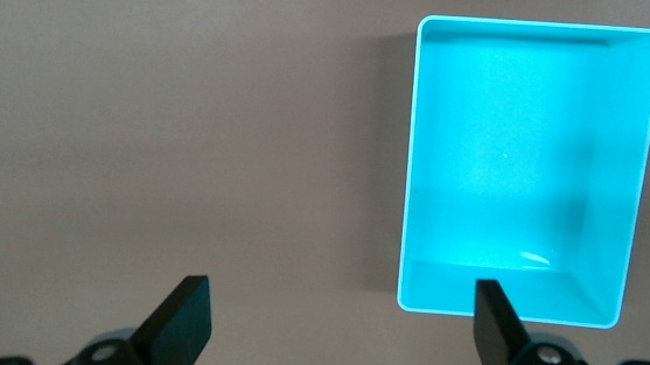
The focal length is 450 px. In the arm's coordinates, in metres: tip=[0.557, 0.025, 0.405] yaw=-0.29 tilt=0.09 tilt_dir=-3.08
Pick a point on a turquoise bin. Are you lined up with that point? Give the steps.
Turquoise bin: at (532, 121)
Where the gripper would land: (390, 125)
Error right in the picture: about 0.173 m
Error up in the picture: about 0.004 m
Picture right, in the arm's axes = (cos(yaw), sin(yaw)) = (cos(-0.29), sin(-0.29)) = (0.958, -0.286)
Picture up, in the arm's axes = (-sin(yaw), cos(yaw)) = (0.286, 0.958)
Move = error right * picture right + error up * picture up = 0.173 * (0.958, -0.286) + 0.004 * (0.286, 0.958) = (0.167, -0.046) m
New position = tip + move = (0.557, 0.025) + (0.167, -0.046) = (0.724, -0.021) m
Distance to move = sqrt(0.167^2 + (-0.046)^2) = 0.173 m
Lined up (within 0.02 m)? 0.173 >= 0.02, so no
